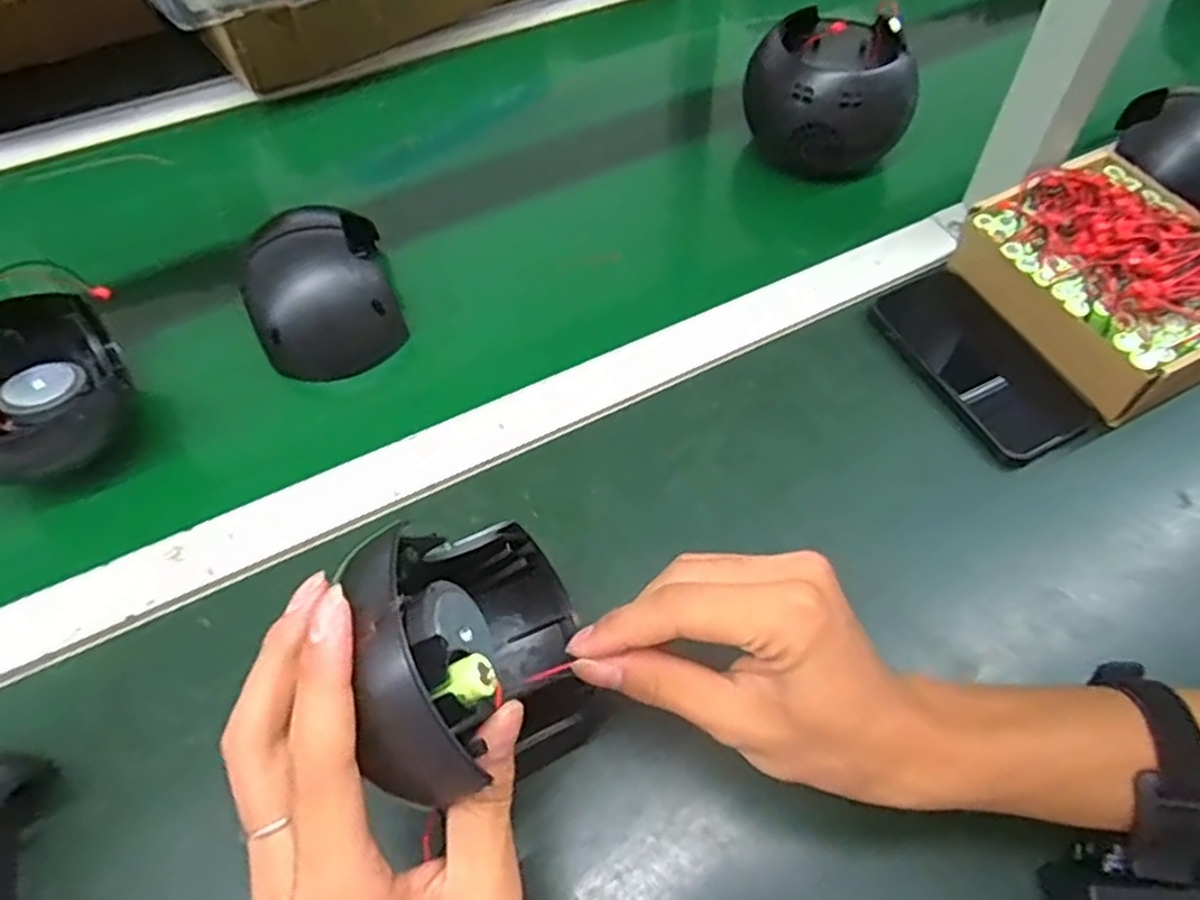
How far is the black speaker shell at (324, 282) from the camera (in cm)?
49.4
